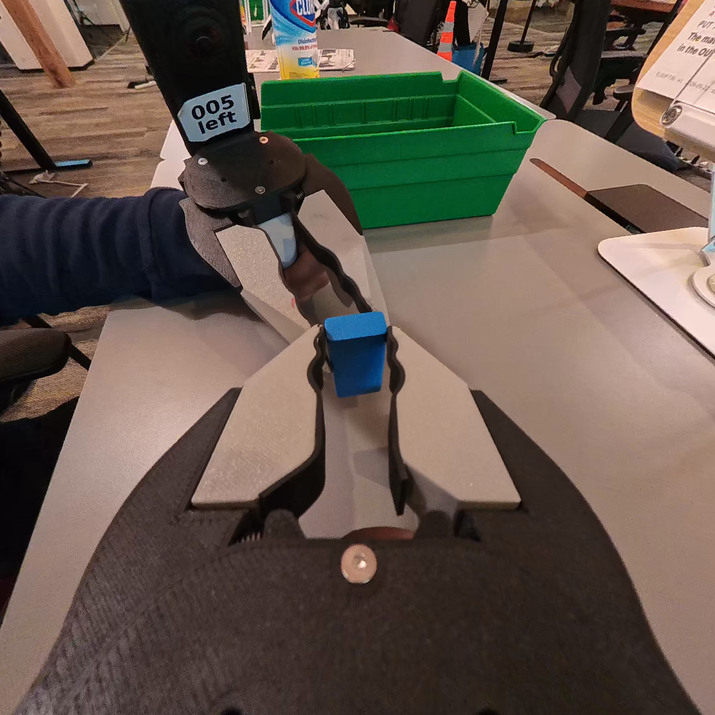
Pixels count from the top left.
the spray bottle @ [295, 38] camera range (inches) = 22.4
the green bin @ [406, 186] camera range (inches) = 12.9
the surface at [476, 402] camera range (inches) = 3.5
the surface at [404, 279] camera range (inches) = 12.3
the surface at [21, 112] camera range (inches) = 117.7
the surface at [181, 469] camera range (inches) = 2.7
